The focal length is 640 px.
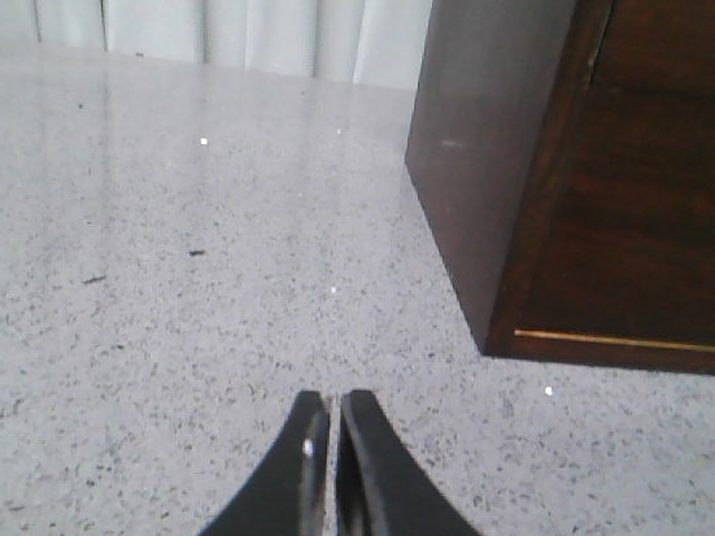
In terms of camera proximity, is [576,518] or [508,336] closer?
[576,518]

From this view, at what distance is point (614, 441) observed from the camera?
23.9 cm

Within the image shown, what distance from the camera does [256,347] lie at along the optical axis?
0.26 meters

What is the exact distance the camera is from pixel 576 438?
0.782ft

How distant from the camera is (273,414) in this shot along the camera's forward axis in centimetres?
22.9

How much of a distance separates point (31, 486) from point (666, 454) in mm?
212

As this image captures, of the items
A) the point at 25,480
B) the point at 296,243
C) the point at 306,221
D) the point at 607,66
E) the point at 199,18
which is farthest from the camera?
the point at 199,18

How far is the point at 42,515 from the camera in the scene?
18.2cm

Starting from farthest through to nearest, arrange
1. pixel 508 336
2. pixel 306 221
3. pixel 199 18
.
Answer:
1. pixel 199 18
2. pixel 306 221
3. pixel 508 336

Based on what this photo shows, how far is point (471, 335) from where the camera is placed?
289 millimetres

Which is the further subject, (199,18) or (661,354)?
(199,18)

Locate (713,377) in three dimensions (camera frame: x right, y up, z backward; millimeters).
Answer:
(153, -47, -284)

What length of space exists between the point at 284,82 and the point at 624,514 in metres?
0.57

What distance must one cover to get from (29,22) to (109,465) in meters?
0.66

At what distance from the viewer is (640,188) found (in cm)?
24.2

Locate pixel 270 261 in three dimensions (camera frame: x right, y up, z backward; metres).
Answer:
(-0.045, 0.003, -0.329)

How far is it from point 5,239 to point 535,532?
0.27 m

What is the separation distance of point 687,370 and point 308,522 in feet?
0.84

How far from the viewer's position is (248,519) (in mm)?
73

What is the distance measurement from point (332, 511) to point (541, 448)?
0.15m

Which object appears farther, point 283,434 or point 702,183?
point 702,183

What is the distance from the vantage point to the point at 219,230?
353mm

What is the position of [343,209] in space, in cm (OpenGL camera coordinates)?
(-0.9, 3.7, -40.1)
